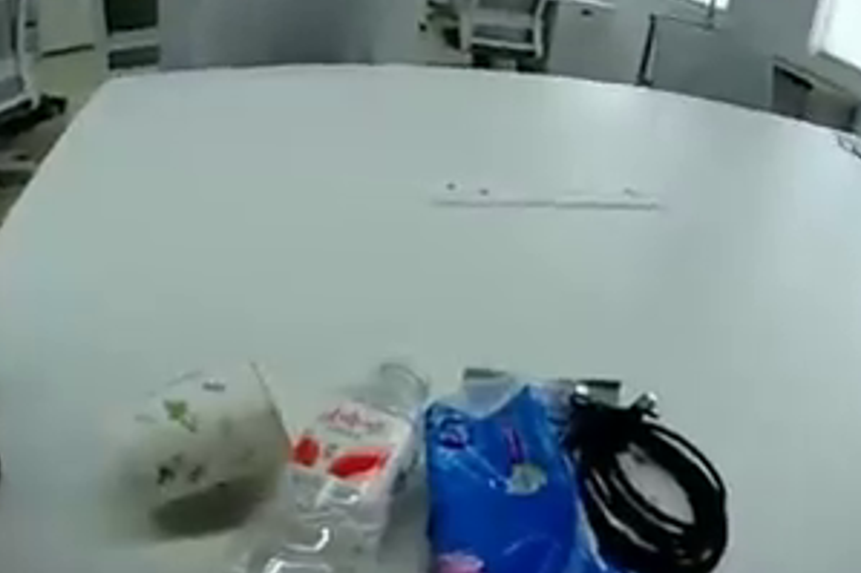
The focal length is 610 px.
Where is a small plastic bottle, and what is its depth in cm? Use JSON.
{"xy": [315, 539], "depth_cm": 23.8}
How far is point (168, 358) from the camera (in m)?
0.37
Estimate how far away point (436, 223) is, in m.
0.56
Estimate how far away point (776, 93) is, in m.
2.05
